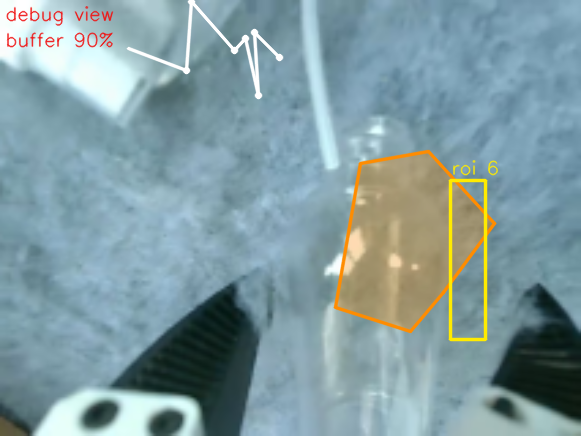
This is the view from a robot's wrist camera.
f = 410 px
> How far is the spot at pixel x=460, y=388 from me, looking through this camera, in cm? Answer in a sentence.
The depth of the spot at pixel x=460, y=388 is 16cm.
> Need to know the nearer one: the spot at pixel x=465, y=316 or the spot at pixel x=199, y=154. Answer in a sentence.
Of the spot at pixel x=465, y=316 and the spot at pixel x=199, y=154, the lower depth value goes to the spot at pixel x=199, y=154.
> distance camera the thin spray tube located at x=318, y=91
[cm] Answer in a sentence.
The camera depth at the thin spray tube located at x=318, y=91 is 10cm.
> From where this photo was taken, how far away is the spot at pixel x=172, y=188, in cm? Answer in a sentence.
The depth of the spot at pixel x=172, y=188 is 12cm.
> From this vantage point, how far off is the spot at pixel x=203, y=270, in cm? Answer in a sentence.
The estimated depth of the spot at pixel x=203, y=270 from the camera is 13cm.
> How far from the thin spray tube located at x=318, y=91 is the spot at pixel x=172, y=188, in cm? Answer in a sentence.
A string stretched from the spot at pixel x=172, y=188 to the thin spray tube located at x=318, y=91 would measure 5cm.
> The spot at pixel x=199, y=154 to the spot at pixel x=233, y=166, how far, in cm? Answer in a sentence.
A string stretched from the spot at pixel x=199, y=154 to the spot at pixel x=233, y=166 would measure 1cm.
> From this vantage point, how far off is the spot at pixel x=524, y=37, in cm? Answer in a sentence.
Along the camera's viewing axis, the spot at pixel x=524, y=37 is 10cm out.
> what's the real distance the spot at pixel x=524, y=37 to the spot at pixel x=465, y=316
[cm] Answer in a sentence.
The actual distance between the spot at pixel x=524, y=37 and the spot at pixel x=465, y=316 is close to 9cm.
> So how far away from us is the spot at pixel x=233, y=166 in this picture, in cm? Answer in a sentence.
The distance from the camera to the spot at pixel x=233, y=166 is 11cm.
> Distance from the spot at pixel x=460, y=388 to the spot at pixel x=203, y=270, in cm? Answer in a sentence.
The 3D distance between the spot at pixel x=203, y=270 and the spot at pixel x=460, y=388 comes to 11cm.
